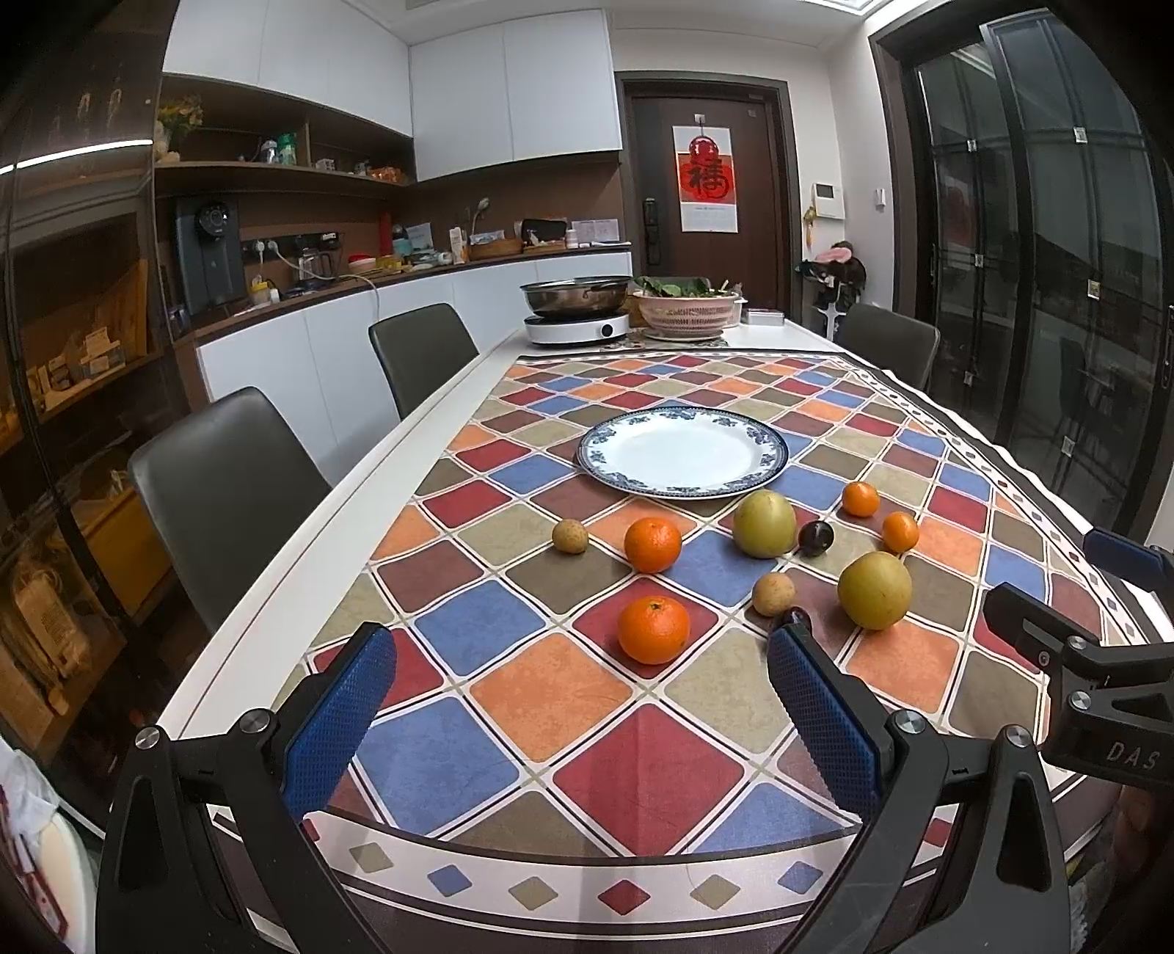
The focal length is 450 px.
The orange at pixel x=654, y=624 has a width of 39 millimetres.
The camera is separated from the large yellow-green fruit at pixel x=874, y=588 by 220 millimetres.
